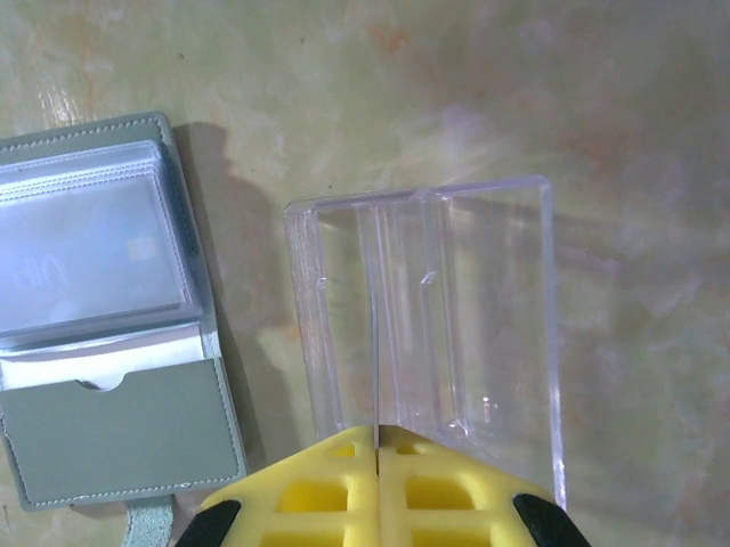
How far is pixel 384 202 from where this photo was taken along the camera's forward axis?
0.181 m

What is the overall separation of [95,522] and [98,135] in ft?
0.582

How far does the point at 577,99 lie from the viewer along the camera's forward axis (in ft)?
0.566

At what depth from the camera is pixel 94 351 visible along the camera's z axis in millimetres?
186

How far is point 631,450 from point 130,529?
231mm

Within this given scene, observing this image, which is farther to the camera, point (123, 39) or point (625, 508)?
point (625, 508)

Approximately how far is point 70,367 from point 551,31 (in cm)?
24.0

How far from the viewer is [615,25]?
0.551 feet

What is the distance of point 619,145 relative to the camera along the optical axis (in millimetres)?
175

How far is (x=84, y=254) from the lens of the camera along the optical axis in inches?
6.80

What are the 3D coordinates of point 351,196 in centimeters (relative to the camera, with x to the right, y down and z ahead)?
(-0.7, -3.1, 18.0)

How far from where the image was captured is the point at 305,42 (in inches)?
6.73

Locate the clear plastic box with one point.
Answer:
(432,318)

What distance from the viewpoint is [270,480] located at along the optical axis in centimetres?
6.9

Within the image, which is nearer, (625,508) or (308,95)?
(308,95)

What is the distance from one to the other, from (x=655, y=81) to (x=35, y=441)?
298 millimetres

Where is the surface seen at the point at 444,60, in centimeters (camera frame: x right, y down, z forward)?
(2.9, -8.3, 17.1)
